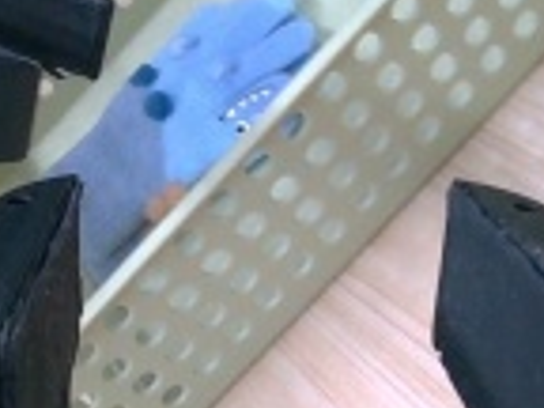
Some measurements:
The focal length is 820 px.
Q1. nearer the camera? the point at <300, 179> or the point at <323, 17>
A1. point at <300, 179>

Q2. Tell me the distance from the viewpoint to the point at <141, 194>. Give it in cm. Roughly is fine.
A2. 32

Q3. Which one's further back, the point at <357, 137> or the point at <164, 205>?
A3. point at <164, 205>

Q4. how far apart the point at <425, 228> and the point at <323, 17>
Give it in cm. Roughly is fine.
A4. 12

